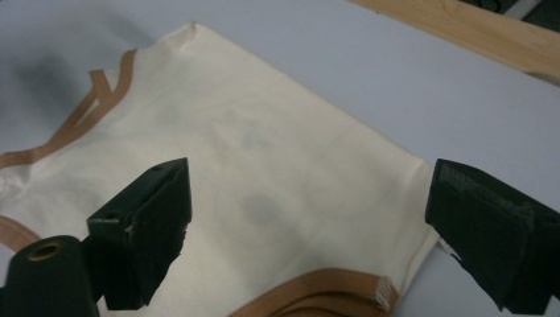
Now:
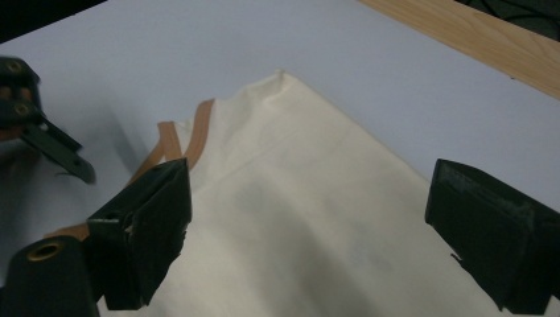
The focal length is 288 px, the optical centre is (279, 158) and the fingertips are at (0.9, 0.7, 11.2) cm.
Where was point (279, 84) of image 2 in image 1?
[192, 33]
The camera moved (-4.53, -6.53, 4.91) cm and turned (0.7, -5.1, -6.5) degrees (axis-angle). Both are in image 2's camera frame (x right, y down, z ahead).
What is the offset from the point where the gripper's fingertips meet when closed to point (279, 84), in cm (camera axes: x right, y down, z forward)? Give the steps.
Same point in image 1: (192, 33)
Lens distortion: small
Without the rotation = (192, 33) rotated by (-0.7, 5.1, 6.5) degrees = (234, 32)
Shift in y = 32 - 84 = -52 px
Pixels from centre = 32 - 158 = -126 px
Depth = (focal length · move down - pixels from centre · move ahead) / shift = (288 · (-6.53) - (-126) · 4.91) / (-52) = (-1880.64 - (-618.66)) / (-52) = -1261.98 / (-52) = 24.3 cm
Right of the camera = (x - centre x) · depth / focal length = (279 - 279) · 24.3 / 288 = 0.0 cm
Down from the camera = (y - centre y) · depth / focal length = (84 - 158) · 24.3 / 288 = -6.2 cm
Offset = (right, down, depth) - fingertips = (0.0, -6.2, 24.3) - (0.9, 0.7, 11.2) = (-0.9, -6.9, 13.1) cm
Is that point where the fingertips would close? no
